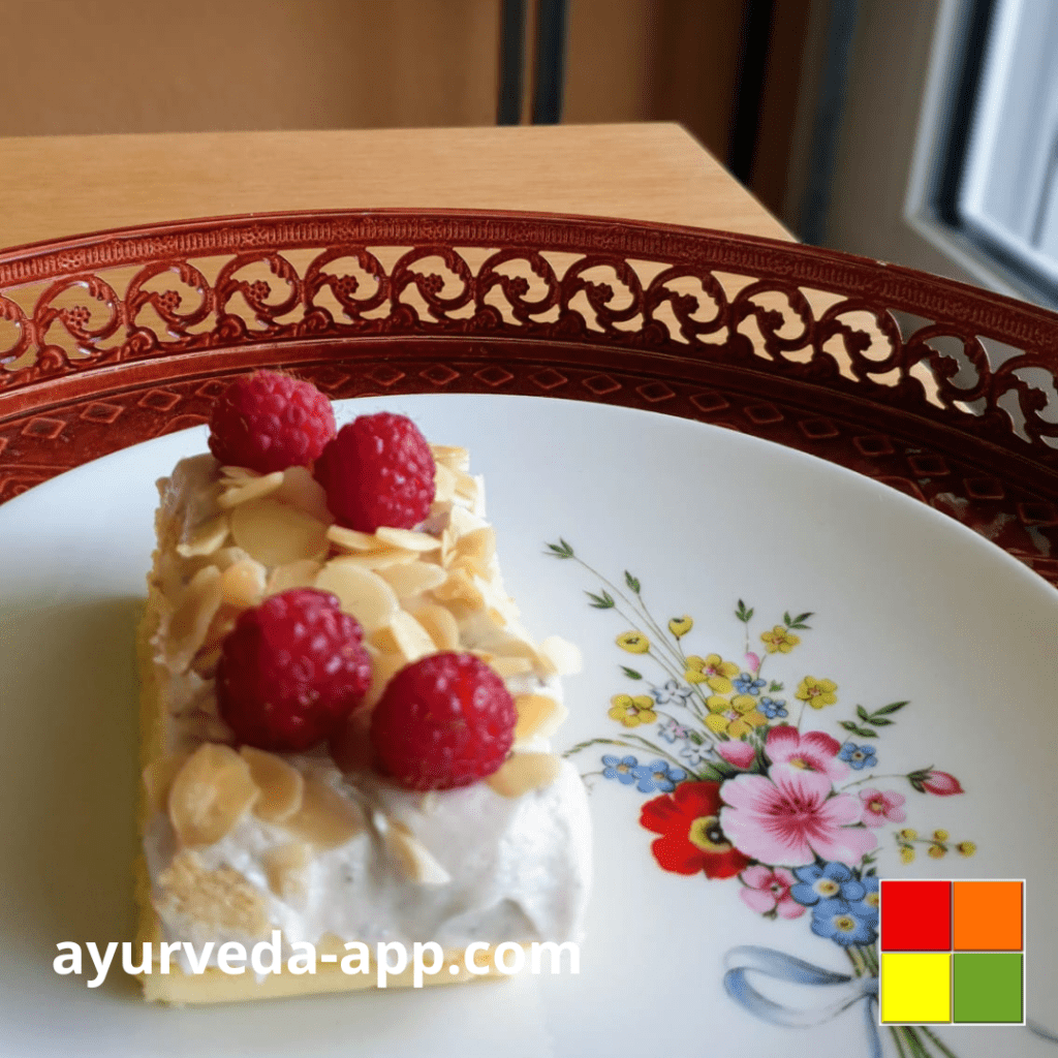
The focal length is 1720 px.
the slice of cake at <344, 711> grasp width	5.5 centimetres.
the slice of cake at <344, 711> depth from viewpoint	21.6 centimetres.
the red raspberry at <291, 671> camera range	21.0 centimetres.
